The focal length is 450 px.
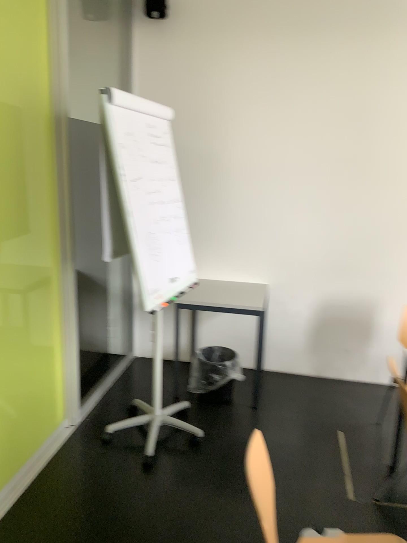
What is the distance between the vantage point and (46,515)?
2.09 metres

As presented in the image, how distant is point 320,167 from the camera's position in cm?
325

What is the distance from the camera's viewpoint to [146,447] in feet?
8.38

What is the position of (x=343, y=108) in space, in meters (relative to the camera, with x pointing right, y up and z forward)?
(0.98, 1.09, 3.13)

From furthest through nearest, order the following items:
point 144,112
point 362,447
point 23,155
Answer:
point 362,447 > point 144,112 > point 23,155

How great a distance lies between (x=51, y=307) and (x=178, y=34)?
2167 millimetres

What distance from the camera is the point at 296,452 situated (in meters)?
2.62

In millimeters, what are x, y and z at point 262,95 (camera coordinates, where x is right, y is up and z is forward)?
(429, 1213, 3223)

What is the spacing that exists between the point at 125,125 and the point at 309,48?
1.67 metres

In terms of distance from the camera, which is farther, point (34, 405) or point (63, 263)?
point (63, 263)

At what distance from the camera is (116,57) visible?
133 inches

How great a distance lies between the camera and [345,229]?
10.8ft

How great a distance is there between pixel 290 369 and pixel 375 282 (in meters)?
0.95

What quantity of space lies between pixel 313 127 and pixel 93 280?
2.02 meters

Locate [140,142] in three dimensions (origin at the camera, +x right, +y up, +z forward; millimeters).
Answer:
(-324, 637, 2332)

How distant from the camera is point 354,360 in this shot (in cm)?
351

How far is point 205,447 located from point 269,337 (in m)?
1.19

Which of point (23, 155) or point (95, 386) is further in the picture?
point (95, 386)

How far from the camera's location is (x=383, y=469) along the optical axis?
97.4 inches

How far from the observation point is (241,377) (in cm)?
354

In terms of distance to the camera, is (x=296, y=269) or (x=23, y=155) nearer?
(x=23, y=155)

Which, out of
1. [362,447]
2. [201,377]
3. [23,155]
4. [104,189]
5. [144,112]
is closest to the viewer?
[23,155]

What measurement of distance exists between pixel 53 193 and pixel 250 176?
150 cm
